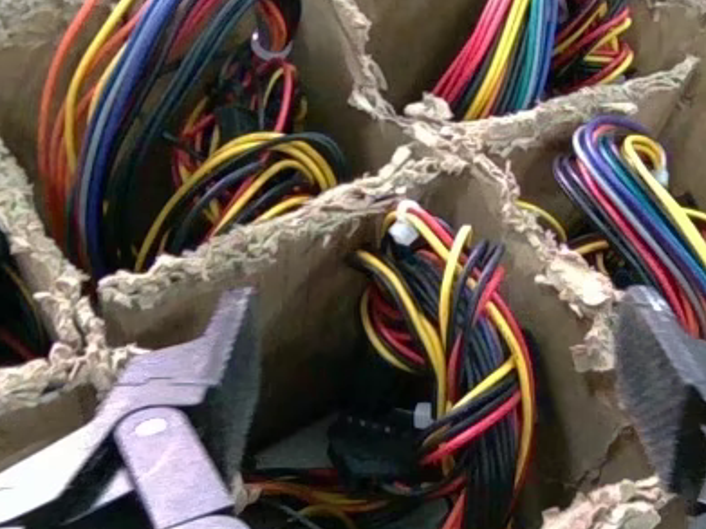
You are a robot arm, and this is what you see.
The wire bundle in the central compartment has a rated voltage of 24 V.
Prompt: What is the distance between the spot at pixel (573, 194) and the spot at pixel (511, 300), measured point to point, in centimeters?
Response: Just about 3cm.

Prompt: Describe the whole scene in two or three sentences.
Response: Bundles of colourful wires sit in separate compartments formed by cardboard dividers with ragged, torn top edges. Two dark gripper jaws reach in from the lower left and the right, on either side of the central compartment. The bundle there is mostly black, yellow and red, with a black connector near the bottom.

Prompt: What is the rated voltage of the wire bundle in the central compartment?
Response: 24 V

Prompt: How far from the spot at pixel (475, 419) is the spot at pixel (593, 329), in centimeters?
Response: It comes to 3cm.

Prompt: Can you tell how far the point @ (437, 426) is from the camera, in centimeters?
Response: 17cm from the camera.

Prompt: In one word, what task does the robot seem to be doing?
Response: Picking

Prompt: What's the depth to the spot at pixel (513, 425), in centimeters?
Response: Looks like 16cm.

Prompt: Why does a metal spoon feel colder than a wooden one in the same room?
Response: Metal conducts heat away from your hand faster than wood does.

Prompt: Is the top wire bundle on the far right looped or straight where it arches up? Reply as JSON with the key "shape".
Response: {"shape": "looped"}

